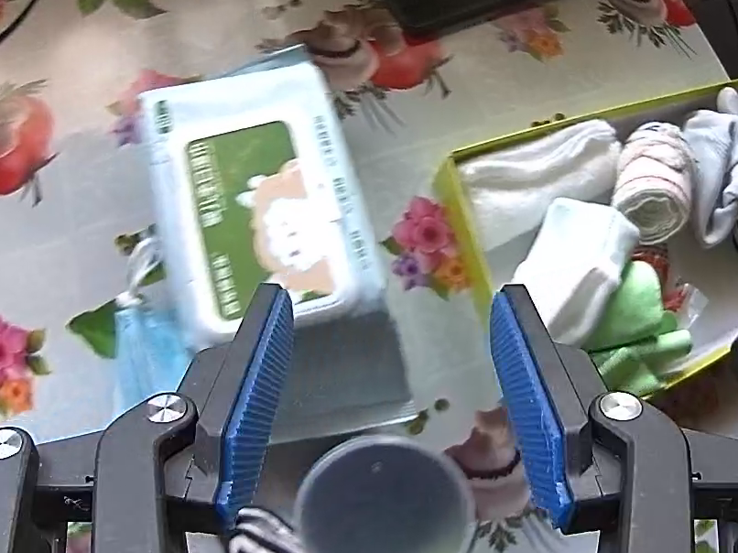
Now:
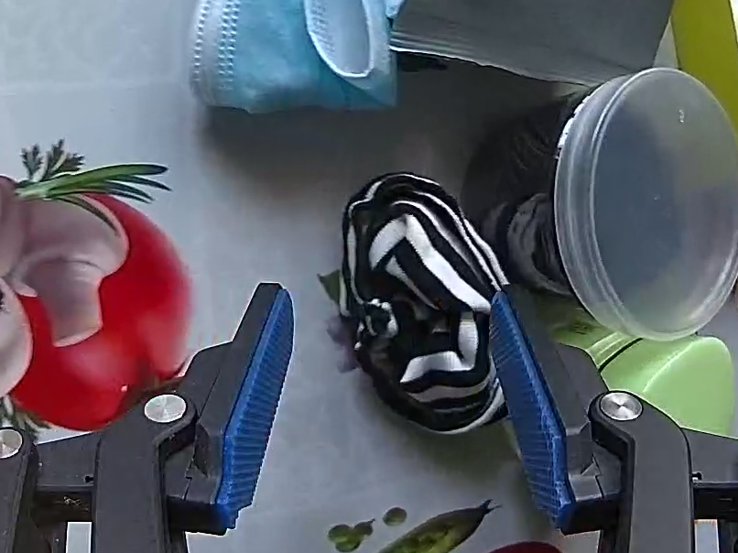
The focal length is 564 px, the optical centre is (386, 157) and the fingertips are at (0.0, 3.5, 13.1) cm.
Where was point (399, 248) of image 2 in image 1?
[242, 550]
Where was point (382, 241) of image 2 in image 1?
[234, 546]
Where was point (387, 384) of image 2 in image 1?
out of view
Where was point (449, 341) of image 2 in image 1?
out of view
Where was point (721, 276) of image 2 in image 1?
[465, 540]
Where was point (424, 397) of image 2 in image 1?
out of view
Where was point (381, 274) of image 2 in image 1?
out of view
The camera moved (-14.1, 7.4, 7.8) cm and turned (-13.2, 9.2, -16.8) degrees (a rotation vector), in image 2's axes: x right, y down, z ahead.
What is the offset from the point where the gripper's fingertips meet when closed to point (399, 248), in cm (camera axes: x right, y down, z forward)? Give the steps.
In image 1: (242, 550)
Lens distortion: too large to triangulate
Depth by eye ~ 13.6 cm
Right of the camera = (x - centre x) * depth / focal length = (399 - 386) * 13.6 / 564 = 0.3 cm
Down from the camera = (y - centre y) * depth / focal length = (248 - 157) * 13.6 / 564 = 2.2 cm
Offset = (right, down, depth) - fingertips = (0.3, 2.2, 13.6) - (0.0, 3.5, 13.1) = (0.3, -1.3, 0.5) cm
Between the fingers? maybe
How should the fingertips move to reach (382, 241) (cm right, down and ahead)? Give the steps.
In image 1: (234, 546)
Lens distortion: too large to triangulate
Depth by eye ~ 13.7 cm
Right of the camera = (x - centre x) * depth / focal length = (382 - 386) * 13.7 / 564 = -0.1 cm
Down from the camera = (y - centre y) * depth / focal length = (241 - 157) * 13.7 / 564 = 2.0 cm
Offset = (right, down, depth) - fingertips = (-0.1, 2.0, 13.7) - (0.0, 3.5, 13.1) = (-0.1, -1.5, 0.6) cm
Between the fingers? maybe
